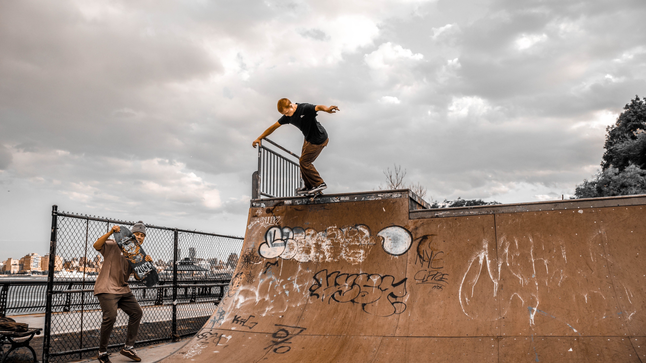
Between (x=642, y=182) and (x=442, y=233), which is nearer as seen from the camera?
(x=442, y=233)

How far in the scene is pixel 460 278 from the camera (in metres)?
5.01

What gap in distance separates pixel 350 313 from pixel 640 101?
125 feet

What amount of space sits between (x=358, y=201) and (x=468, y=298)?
2.27 metres

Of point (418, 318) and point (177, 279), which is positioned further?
point (177, 279)

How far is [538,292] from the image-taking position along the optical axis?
179 inches

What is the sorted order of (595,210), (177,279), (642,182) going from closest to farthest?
(595,210)
(177,279)
(642,182)

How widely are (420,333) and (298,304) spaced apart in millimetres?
1743

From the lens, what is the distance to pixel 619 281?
434cm

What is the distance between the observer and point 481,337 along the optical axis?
4.31 meters

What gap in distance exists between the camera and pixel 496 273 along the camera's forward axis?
491 centimetres

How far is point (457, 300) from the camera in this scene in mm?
4797

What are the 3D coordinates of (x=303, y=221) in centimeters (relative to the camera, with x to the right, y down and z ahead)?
(-32, 68, 650)

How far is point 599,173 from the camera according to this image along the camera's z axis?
29.9 metres

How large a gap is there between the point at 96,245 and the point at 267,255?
246 cm

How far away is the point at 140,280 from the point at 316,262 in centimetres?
250

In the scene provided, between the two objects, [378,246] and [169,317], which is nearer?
[378,246]

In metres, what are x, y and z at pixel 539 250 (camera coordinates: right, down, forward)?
(2.76, 0.87, 4.93)

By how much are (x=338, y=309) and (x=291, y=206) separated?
2.19 metres

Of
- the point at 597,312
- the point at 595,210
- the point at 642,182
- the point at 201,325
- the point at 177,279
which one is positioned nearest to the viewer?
the point at 597,312

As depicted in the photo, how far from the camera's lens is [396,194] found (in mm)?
6125

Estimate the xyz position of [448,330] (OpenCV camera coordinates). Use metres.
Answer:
(1.45, 1.73, 4.49)

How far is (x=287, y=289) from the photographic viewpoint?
5.74 meters
